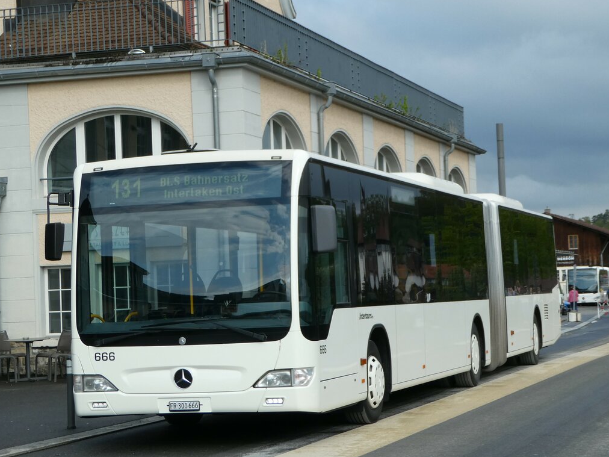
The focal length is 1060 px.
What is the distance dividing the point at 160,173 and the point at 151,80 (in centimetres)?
992

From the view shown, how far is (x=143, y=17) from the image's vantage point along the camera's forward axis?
21.1 meters

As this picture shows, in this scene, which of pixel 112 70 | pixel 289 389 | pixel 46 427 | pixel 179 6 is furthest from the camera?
pixel 179 6

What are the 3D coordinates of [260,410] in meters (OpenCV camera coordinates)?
(-0.41, 1.70, 9.93)

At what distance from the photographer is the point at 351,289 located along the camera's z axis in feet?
37.1

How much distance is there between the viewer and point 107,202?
35.0 feet

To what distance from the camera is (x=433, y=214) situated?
48.5ft

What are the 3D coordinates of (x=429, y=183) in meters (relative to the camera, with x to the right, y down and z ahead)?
(1.75, -0.63, 14.86)

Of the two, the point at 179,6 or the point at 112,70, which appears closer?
the point at 112,70

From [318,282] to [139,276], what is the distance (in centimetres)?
175

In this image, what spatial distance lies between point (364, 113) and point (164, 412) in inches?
634

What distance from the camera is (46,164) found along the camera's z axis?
20818 millimetres

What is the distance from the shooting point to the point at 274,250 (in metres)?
10.1

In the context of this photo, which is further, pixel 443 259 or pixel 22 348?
pixel 22 348

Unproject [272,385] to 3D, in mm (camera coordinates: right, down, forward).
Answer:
(-295, 1469, 9927)

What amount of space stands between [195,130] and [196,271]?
1004 centimetres

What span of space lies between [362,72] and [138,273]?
15958mm

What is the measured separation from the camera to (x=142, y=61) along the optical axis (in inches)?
782

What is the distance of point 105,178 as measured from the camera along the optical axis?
1075cm

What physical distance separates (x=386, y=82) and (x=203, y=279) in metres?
17.6

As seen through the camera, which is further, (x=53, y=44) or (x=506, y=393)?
(x=53, y=44)

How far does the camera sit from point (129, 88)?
2025cm

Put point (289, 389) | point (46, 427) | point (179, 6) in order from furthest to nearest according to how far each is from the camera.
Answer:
1. point (179, 6)
2. point (46, 427)
3. point (289, 389)
